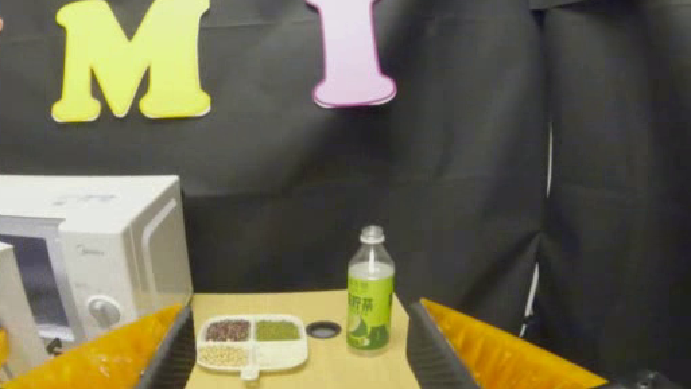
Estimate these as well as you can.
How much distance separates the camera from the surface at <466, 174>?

35.9 inches

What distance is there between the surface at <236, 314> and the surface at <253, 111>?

17.3 inches

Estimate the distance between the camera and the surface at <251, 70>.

31.6 inches

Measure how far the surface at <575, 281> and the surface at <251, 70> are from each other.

33.2 inches

